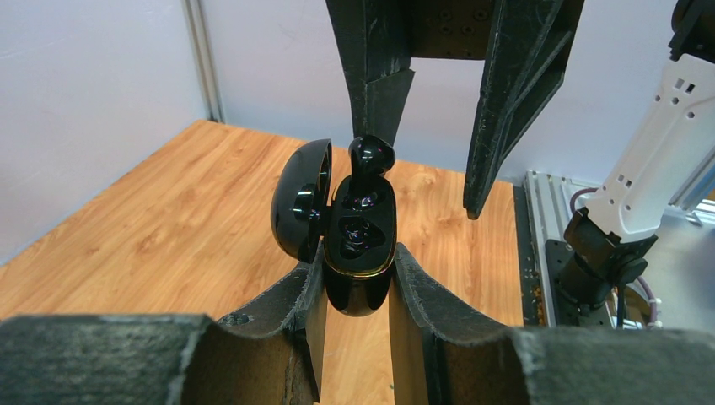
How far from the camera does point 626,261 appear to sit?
0.430 meters

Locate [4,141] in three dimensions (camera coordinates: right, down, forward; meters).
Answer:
(-0.469, -0.084, 0.470)

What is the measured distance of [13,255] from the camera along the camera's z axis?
0.508 m

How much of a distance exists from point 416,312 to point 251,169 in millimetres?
671

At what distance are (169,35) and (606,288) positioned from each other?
2.792ft

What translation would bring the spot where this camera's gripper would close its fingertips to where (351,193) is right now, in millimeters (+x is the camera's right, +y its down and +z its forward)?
(-3, -22, -19)

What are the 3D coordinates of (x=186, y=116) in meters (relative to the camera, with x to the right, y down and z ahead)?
(-0.390, -0.198, 0.797)

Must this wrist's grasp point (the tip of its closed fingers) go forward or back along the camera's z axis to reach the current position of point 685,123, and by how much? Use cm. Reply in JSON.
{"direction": "forward", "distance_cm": 18.3}

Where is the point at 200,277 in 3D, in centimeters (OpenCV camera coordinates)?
(-22.9, 10.0, 50.6)

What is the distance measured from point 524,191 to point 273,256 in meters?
0.511

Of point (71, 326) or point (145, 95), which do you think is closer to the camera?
point (71, 326)

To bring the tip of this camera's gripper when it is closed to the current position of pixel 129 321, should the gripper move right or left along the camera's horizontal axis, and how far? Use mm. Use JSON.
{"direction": "left", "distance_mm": 21}

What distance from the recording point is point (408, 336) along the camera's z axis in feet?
0.299

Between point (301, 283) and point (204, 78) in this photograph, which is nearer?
point (301, 283)

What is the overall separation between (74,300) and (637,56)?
36.06 inches

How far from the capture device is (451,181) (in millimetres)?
721

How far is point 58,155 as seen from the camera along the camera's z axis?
1.773 feet

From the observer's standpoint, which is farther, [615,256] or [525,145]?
[525,145]

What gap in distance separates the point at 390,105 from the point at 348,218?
0.205 ft

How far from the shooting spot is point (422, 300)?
8.9cm

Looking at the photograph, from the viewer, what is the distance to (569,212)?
26.61 inches

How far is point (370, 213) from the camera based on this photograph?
0.409 feet

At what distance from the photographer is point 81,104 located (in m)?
0.556

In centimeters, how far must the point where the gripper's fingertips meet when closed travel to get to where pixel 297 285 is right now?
5.5

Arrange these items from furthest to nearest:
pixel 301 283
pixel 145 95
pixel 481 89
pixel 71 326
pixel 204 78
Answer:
pixel 204 78, pixel 145 95, pixel 481 89, pixel 301 283, pixel 71 326

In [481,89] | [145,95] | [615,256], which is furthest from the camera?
[145,95]

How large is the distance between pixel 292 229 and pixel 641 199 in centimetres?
42.7
